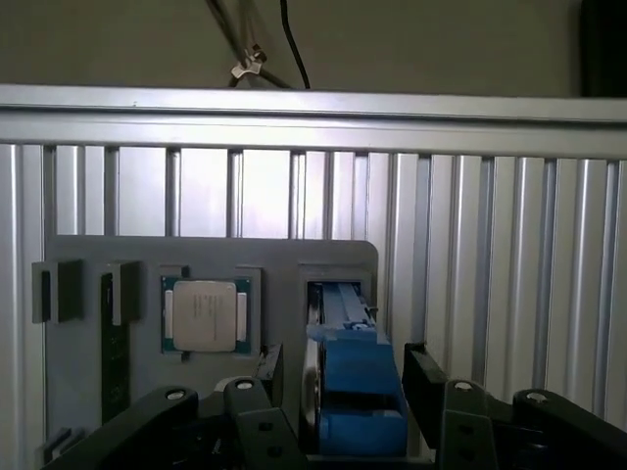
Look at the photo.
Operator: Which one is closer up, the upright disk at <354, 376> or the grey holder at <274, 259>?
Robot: the upright disk
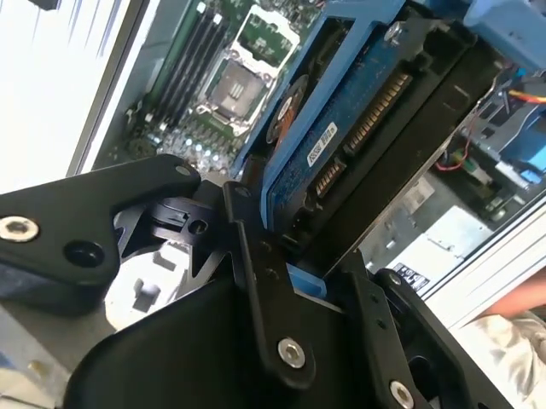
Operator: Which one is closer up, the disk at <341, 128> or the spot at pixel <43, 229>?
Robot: the spot at pixel <43, 229>
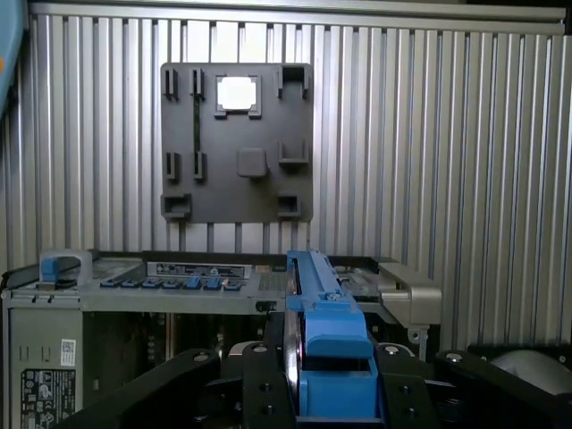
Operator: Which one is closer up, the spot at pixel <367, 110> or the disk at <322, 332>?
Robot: the disk at <322, 332>
